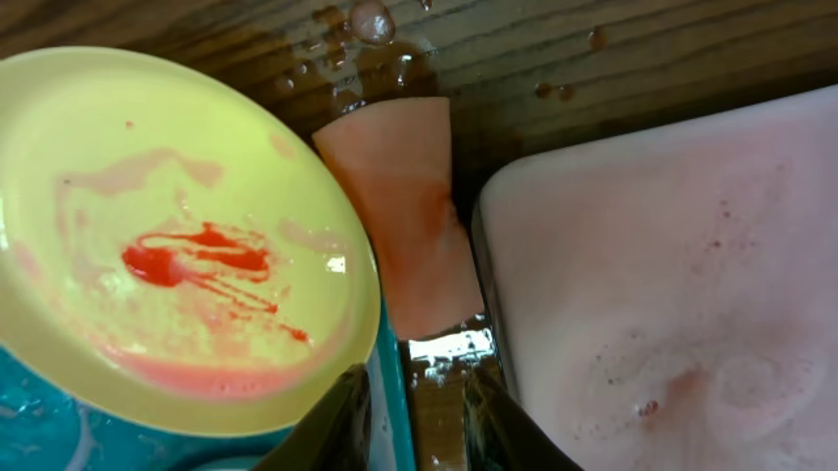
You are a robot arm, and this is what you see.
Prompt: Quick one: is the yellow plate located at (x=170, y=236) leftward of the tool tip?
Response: Yes

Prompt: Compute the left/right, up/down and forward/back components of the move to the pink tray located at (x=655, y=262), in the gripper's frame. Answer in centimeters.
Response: Right 10.9 cm, down 2.1 cm and forward 9.9 cm

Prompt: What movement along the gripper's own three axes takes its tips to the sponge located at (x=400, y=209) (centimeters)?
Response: Left 0.6 cm, up 1.1 cm and forward 8.2 cm

